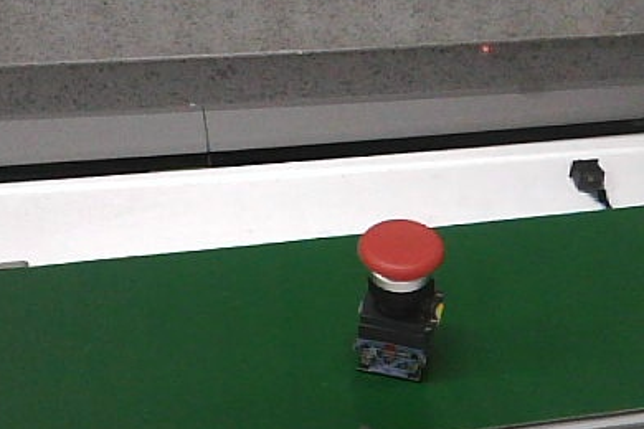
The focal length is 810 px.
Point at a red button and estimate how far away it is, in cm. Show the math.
Pixel: (400, 251)
Edge pixels: (359, 250), (443, 250)
Apparent span = 443 - 359 = 84 px
Actual span ≈ 3.6 cm
Depth = focal length * actual span / apparent span = 810 * 3.6 / 84 = 34.7 cm
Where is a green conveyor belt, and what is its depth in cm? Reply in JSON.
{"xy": [78, 375], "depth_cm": 39.6}
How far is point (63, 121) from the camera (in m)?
0.593
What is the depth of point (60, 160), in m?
0.619
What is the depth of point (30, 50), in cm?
56.2
